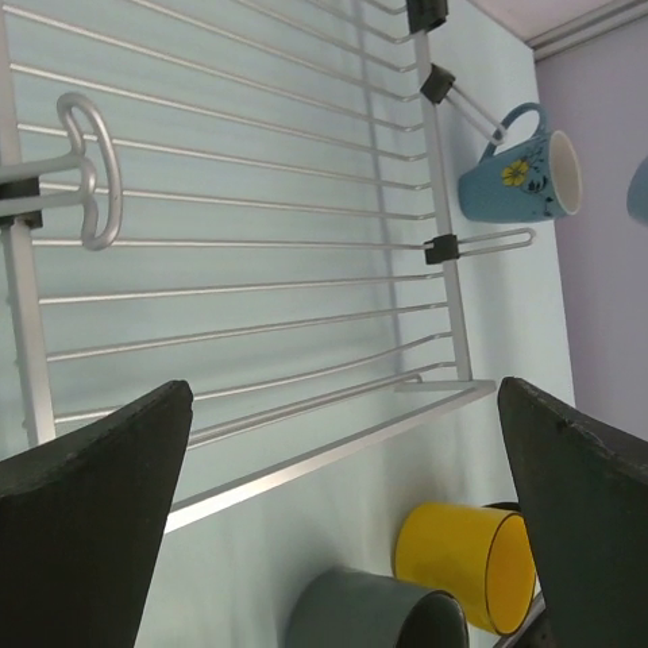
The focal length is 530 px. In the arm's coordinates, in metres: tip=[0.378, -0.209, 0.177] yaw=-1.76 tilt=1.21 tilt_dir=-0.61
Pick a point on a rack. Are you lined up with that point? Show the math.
Rack: at (284, 158)
Spot straight below the gripper: (97, 398)
Offset right in the image ≈ 0.117 m
Offset up in the image ≈ 0.169 m
Image right, in the arm's axes = (cos(yaw), sin(yaw)) = (cos(-1.76), sin(-1.76)) = (-0.188, -0.982)
Image up, in the arm's axes = (-sin(yaw), cos(yaw)) = (0.982, -0.188)
Move = offset right × image right + offset up × image up = 0.117 × (-0.188, -0.982) + 0.169 × (0.982, -0.188) = (0.144, -0.147) m
Goal = tip + move = (0.378, -0.209) + (0.144, -0.147) = (0.522, -0.356) m
Length of the move = √(0.144² + (-0.147)²) = 0.206 m
Lined up (within 0.02 m)? 0.206 ≥ 0.02, so no
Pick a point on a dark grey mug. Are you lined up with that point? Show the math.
Dark grey mug: at (350, 608)
Spot straight below the gripper: (97, 398)
Offset right in the image ≈ 0.141 m
Offset up in the image ≈ -0.127 m
Image right, in the arm's axes = (cos(yaw), sin(yaw)) = (cos(-1.76), sin(-1.76)) = (-0.188, -0.982)
Image up, in the arm's axes = (-sin(yaw), cos(yaw)) = (0.982, -0.188)
Move = offset right × image right + offset up × image up = 0.141 × (-0.188, -0.982) + (-0.127) × (0.982, -0.188) = (-0.151, -0.115) m
Goal = tip + move = (0.378, -0.209) + (-0.151, -0.115) = (0.227, -0.324) m
Length of the move = √((-0.151)² + (-0.115)²) = 0.190 m
Lined up (within 0.02 m)? 0.190 ≥ 0.02, so no
